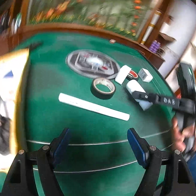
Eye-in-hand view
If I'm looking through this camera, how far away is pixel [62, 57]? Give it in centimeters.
about 28.0 centimeters
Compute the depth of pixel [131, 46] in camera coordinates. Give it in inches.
about 48.4 inches
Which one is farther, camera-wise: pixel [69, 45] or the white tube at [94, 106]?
pixel [69, 45]
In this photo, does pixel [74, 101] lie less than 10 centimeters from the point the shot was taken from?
nope
